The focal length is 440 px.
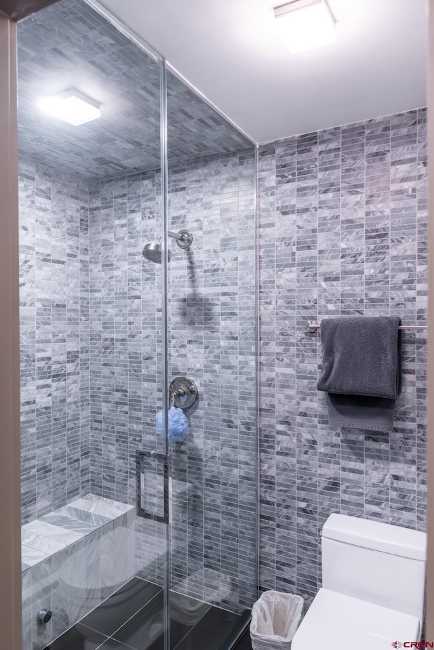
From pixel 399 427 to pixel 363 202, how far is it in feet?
3.47

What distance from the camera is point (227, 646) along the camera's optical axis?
80.8 inches

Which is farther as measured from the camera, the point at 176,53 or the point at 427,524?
the point at 176,53

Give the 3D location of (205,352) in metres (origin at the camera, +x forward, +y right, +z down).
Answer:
(2.05, -0.05, 0.13)

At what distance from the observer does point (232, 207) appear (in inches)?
85.6

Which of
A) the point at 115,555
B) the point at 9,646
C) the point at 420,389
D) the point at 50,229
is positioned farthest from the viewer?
the point at 420,389

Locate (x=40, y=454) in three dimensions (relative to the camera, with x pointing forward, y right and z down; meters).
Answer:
(1.17, -0.47, 0.35)

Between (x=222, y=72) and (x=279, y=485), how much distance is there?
75.5 inches

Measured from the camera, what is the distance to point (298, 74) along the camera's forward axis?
167 cm

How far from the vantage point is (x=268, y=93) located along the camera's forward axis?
1811mm

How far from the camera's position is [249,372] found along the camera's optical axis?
2279 mm

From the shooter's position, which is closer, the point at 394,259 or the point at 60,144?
the point at 60,144

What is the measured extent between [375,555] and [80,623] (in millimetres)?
1211

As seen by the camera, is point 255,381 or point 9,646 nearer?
point 9,646

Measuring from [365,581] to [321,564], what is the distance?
288mm

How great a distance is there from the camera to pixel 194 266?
196 centimetres

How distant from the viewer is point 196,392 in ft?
6.64

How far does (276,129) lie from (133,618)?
2.15 m

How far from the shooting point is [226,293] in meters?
2.16

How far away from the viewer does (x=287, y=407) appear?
7.37 feet

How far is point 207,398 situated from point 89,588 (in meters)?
0.94

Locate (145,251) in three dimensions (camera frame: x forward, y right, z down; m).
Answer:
(1.55, -0.25, -0.26)

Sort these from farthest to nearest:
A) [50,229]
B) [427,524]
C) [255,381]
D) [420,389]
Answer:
[255,381], [420,389], [50,229], [427,524]
